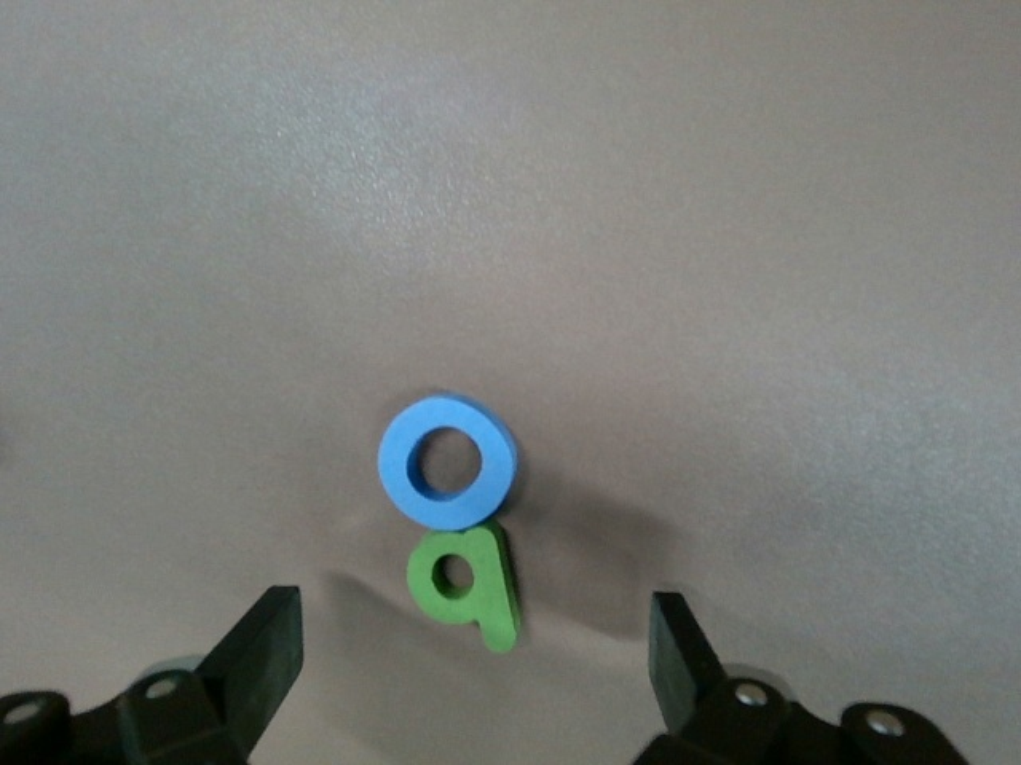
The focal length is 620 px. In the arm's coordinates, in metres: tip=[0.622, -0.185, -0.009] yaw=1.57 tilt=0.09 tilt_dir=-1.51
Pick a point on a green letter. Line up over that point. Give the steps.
Green letter: pixel (465, 584)
Spot straight below the gripper: (476, 622)
Gap right in the picture ≈ -0.002 m
Gap up in the picture ≈ 0.012 m
Picture right, in the arm's axes = (cos(yaw), sin(yaw)) = (cos(1.57), sin(1.57)) = (0.001, 1.000)
Picture up, in the arm's axes = (-sin(yaw), cos(yaw)) = (-1.000, 0.001)
Move = gap right × picture right + gap up × picture up = -0.002 × (0.001, 1.000) + 0.012 × (-1.000, 0.001) = (-0.012, -0.002) m
New position = tip + move = (0.622, -0.185) + (-0.012, -0.002) = (0.610, -0.187) m
Distance to move = √((-0.012)² + (-0.002)²) = 0.012 m
Lined up before the move (within 0.02 m)? 0.012 < 0.02, so yes
